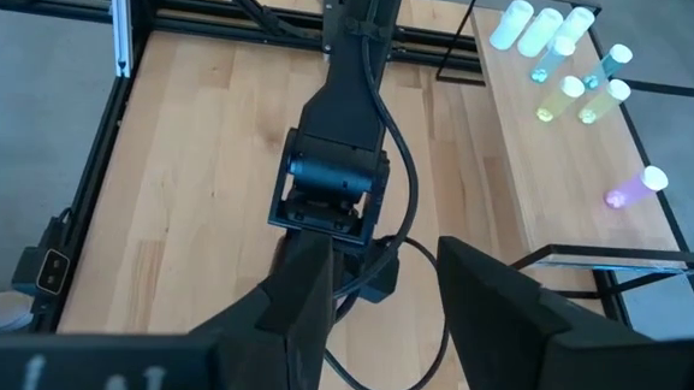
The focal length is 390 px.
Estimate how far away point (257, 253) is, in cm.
51.0
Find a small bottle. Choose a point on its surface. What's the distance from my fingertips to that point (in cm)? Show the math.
Where the fingertips would meet: pixel (378, 255), depth ≈ 10.9 cm
Small bottle: pixel (571, 89), depth ≈ 45.6 cm
Ahead = object depth - fingertip depth = 45.6 - 10.9 = 34.7 cm
Right of the fingertips ≈ 26.6 cm
Down from the fingertips ≈ -13.8 cm
Straight-line distance = √(ahead² + right² + down²) = √(34.7² + 26.6² + (-13.8)²) = 45.8 cm
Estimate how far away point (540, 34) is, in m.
0.533
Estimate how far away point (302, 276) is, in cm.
7.9
